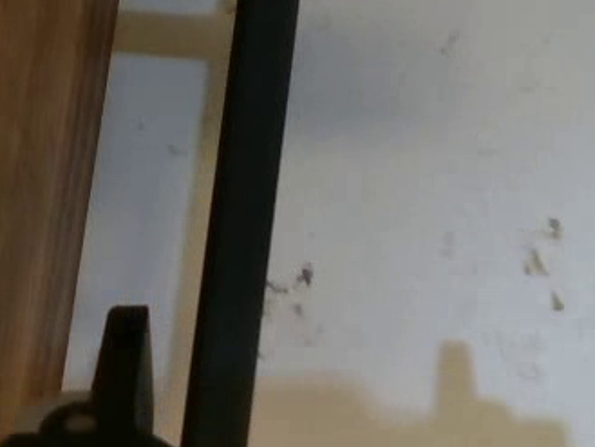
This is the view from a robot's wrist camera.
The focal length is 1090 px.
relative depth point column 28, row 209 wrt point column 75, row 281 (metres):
-0.066
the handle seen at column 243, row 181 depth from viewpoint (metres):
0.250
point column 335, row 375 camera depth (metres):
0.316
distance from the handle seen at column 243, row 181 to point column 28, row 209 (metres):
0.051
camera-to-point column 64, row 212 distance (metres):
0.286
